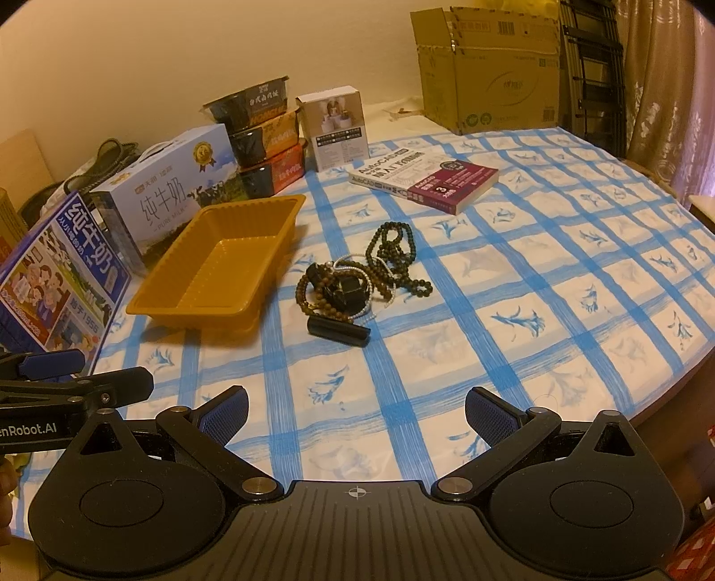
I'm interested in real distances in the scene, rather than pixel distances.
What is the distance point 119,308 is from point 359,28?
4.128 feet

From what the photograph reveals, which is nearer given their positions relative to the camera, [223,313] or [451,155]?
[223,313]

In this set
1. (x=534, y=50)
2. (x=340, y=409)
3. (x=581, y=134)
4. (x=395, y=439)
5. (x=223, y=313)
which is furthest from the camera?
(x=581, y=134)

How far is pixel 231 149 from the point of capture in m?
0.592

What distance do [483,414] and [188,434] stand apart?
9.9 centimetres

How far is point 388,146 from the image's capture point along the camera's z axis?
0.832m

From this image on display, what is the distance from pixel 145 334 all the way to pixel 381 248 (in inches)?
15.41

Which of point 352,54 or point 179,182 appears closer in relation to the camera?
point 179,182

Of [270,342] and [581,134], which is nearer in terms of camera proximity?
[270,342]

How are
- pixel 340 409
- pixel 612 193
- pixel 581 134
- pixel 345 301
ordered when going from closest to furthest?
pixel 340 409
pixel 345 301
pixel 612 193
pixel 581 134

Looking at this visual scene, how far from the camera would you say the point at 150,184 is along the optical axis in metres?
0.459

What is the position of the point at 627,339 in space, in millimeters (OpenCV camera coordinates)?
(332, 38, 310)

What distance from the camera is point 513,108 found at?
0.806 metres

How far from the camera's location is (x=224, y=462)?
0.209ft

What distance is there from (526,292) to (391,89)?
1178 millimetres

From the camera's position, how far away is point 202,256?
545mm

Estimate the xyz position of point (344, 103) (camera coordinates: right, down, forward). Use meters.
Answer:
(-0.029, -0.468, 0.659)

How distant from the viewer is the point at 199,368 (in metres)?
0.386

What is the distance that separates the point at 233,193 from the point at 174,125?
0.791 meters

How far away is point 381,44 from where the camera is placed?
101.8cm

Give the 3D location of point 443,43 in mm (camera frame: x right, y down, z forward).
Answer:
(241, -745, 692)

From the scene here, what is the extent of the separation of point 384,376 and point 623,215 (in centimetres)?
58.3

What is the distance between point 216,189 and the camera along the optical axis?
1.948 feet
